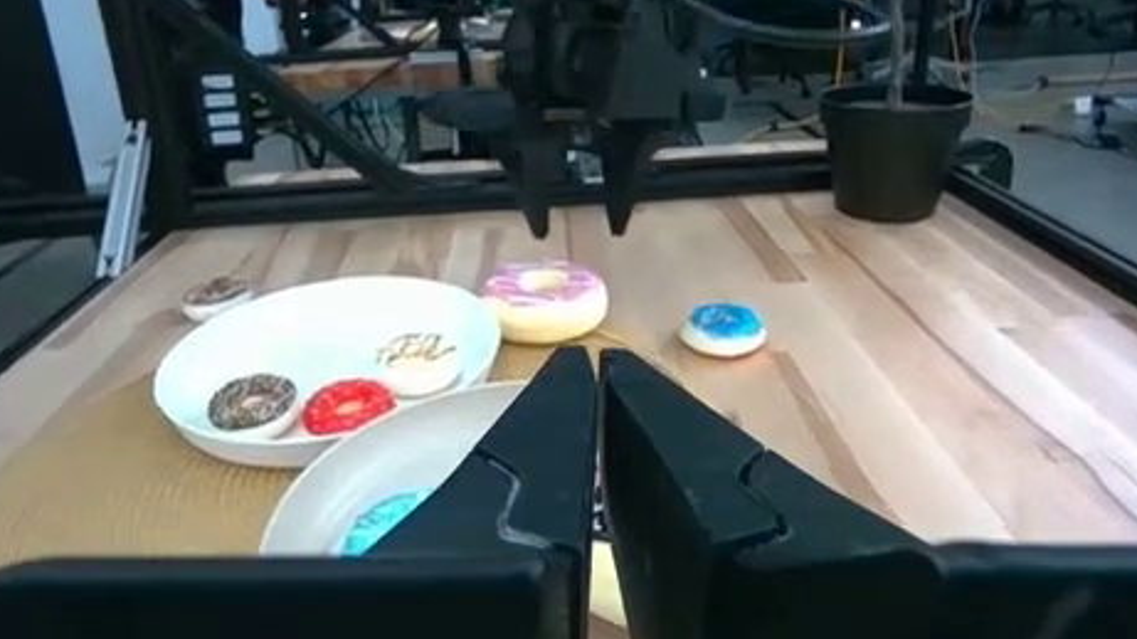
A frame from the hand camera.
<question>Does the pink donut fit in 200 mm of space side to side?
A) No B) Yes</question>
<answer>B</answer>
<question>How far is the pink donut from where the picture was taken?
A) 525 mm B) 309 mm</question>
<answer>A</answer>
